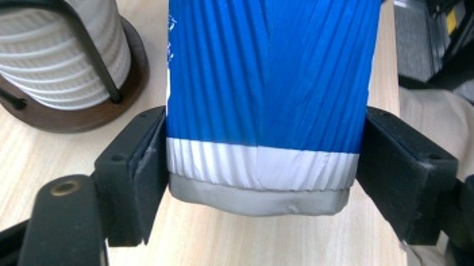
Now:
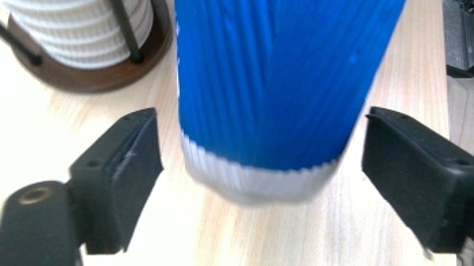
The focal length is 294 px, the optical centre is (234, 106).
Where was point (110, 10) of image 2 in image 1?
[90, 64]
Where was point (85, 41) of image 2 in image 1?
[67, 90]
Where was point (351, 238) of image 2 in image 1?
[316, 253]
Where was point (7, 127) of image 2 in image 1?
out of view
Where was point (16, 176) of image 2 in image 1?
[4, 216]
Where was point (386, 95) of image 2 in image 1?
hidden
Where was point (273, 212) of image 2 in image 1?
[246, 234]
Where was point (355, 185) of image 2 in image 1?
hidden
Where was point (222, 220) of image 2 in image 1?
[200, 245]
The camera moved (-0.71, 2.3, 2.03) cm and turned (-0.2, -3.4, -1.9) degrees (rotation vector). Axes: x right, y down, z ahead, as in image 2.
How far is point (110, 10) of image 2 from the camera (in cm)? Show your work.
Same point in image 1: (90, 64)
Lens distortion: small
Corrected for the turn = (90, 64) rotated by (0.2, 3.4, 1.9) degrees = (112, 60)
Parallax in y = 60 − 10 = 50 px
Pixels from centre = 60 − 106 = -46 px
Depth = (focal length × move down − pixels from centre × move ahead) ÷ parallax = (294 × 2.3 − (-46) × 2.03) ÷ 50 = (676.2 − (-93.38)) ÷ 50 = 769.58 ÷ 50 = 15.4 cm
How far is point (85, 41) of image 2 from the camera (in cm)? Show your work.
Same point in image 1: (67, 90)
Lens distortion: small
Corrected for the turn = (67, 90) rotated by (0.2, 3.4, 1.9) degrees = (90, 84)
Parallax in y = 84 − 41 = 43 px
Pixels from centre = 84 − 106 = -22 px
Depth = (focal length × move down − pixels from centre × move ahead) ÷ parallax = (294 × 2.3 − (-22) × 2.03) ÷ 43 = (676.2 − (-44.66)) ÷ 43 = 720.86 ÷ 43 = 16.8 cm
